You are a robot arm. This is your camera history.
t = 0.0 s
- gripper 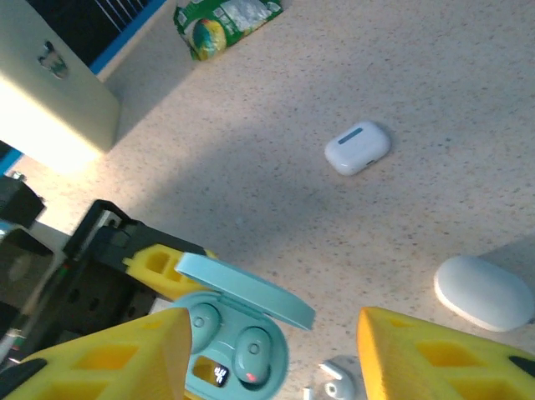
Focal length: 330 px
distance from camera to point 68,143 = 0.447 metres
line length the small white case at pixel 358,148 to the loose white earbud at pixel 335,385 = 0.204 metres
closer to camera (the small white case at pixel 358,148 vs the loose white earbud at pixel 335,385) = the loose white earbud
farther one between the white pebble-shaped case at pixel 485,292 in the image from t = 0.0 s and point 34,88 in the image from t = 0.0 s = point 34,88 in the image from t = 0.0 s
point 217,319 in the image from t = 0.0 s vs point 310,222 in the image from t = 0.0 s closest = point 217,319 in the image from t = 0.0 s
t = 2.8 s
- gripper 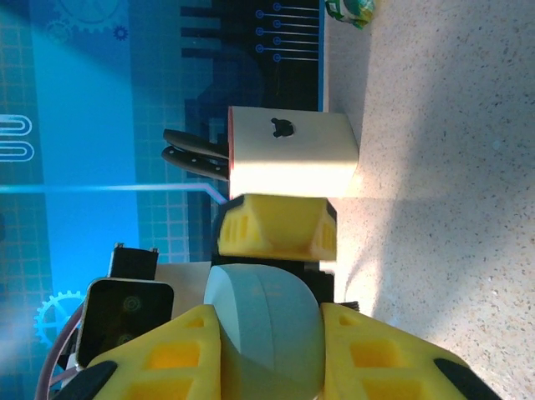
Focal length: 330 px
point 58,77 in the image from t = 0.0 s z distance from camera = 0.412 metres
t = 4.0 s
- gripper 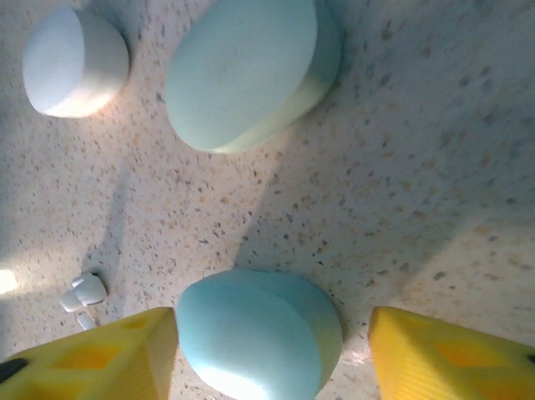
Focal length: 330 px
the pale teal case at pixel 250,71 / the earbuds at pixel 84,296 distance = 0.157 metres
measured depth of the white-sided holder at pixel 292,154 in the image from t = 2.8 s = 0.502 metres
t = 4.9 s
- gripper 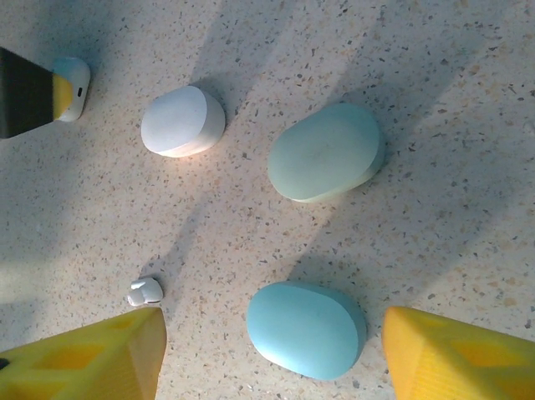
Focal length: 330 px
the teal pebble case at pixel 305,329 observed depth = 0.153 metres
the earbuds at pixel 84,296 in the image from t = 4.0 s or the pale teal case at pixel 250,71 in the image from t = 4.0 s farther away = the earbuds
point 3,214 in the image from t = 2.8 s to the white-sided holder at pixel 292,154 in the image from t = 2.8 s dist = 0.638 metres
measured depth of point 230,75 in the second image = 0.727 metres
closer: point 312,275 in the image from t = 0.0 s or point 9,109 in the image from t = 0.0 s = point 312,275 in the image from t = 0.0 s
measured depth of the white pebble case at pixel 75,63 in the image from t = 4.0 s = 0.137 metres
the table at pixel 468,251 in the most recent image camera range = 0.146 metres
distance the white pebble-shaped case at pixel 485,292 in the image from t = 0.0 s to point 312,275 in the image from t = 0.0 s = 0.130 metres
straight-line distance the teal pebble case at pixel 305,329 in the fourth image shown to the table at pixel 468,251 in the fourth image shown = 0.082 metres
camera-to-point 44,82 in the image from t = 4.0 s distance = 0.150 metres
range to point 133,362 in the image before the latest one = 0.066 metres
